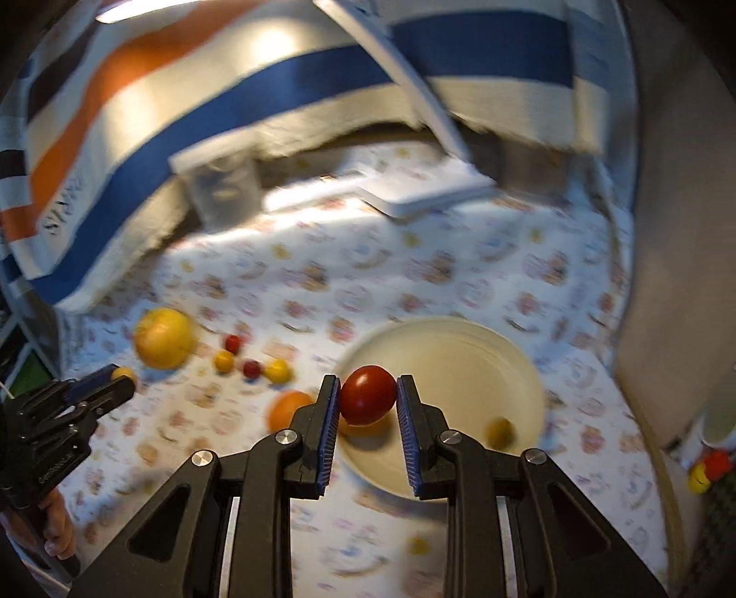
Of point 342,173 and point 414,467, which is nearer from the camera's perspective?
point 414,467

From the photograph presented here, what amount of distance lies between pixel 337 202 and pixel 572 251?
0.26 m

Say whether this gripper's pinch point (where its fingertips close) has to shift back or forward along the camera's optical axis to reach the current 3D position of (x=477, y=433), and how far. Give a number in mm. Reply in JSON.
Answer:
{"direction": "forward", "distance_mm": 81}

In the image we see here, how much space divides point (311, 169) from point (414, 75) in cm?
18.9

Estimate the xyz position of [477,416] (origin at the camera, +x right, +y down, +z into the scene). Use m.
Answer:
(0.096, 0.092, 0.223)

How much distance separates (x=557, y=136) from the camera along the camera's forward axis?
150mm

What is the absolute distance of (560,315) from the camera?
25.9 cm

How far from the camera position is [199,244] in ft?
0.90

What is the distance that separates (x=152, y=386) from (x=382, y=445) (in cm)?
31.7

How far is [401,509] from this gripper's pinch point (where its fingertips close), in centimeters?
12.3

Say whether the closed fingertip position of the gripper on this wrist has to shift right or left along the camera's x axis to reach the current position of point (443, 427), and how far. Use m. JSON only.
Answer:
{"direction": "right", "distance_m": 0.024}

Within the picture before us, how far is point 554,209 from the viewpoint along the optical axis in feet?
0.76

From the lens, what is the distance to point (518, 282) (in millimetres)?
266

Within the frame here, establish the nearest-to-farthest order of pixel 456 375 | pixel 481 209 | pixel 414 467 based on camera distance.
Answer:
pixel 414 467, pixel 481 209, pixel 456 375

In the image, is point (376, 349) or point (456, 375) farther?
point (376, 349)

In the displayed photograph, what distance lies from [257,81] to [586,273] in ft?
1.36

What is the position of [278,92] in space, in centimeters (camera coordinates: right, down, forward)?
(-9.1, -22.1, 21.3)

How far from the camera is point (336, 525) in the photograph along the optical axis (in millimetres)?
167

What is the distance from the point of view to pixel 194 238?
11.17 inches

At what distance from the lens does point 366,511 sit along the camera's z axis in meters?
0.17

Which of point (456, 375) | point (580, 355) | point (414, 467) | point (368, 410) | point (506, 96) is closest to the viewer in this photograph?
point (414, 467)

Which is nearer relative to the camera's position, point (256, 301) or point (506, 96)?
point (506, 96)

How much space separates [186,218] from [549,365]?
487 millimetres

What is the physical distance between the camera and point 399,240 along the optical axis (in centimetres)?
26.0

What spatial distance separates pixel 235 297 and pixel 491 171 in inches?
13.06

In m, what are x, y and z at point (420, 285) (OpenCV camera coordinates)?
(0.054, -0.026, 0.288)

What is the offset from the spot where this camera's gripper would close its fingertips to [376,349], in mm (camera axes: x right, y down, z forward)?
(8, 4, 162)
